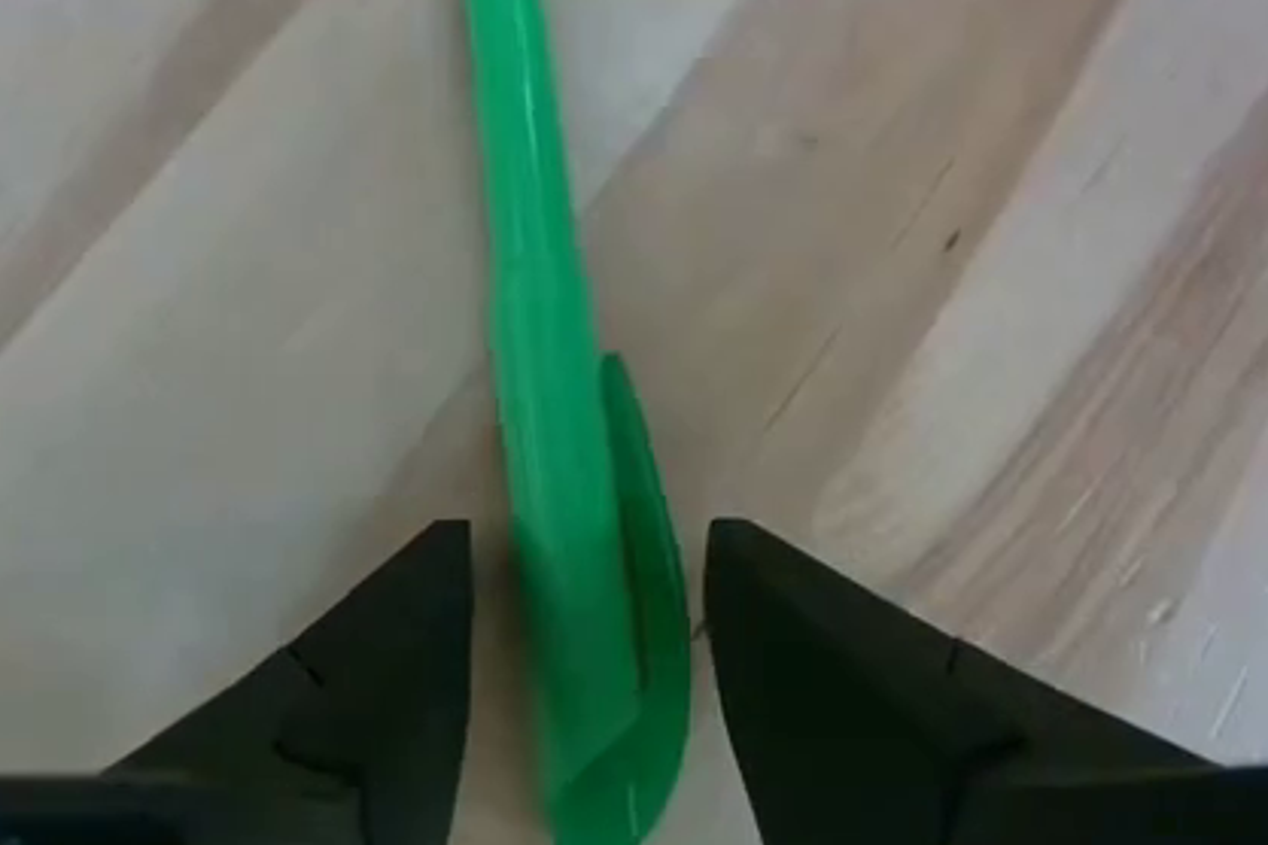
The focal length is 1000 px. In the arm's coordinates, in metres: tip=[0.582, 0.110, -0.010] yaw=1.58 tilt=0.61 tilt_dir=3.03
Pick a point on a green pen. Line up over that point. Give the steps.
Green pen: at (527, 384)
Going straight down, the gripper lands at: (610, 571)
Error right in the image ≈ -0.010 m
Error up in the image ≈ 0.019 m
Image right, in the arm's axes = (cos(yaw), sin(yaw)) = (cos(1.58), sin(1.58)) = (-0.009, 1.000)
Image up, in the arm's axes = (-sin(yaw), cos(yaw)) = (-1.000, -0.009)
Move = error right × image right + error up × image up = -0.010 × (-0.009, 1.000) + 0.019 × (-1.000, -0.009) = (-0.019, -0.010) m
New position = tip + move = (0.582, 0.110) + (-0.019, -0.010) = (0.563, 0.100) m
Length of the move = √((-0.019)² + (-0.010)²) = 0.021 m
Already lined up (within 0.02 m)? 0.021 ≥ 0.02, so no
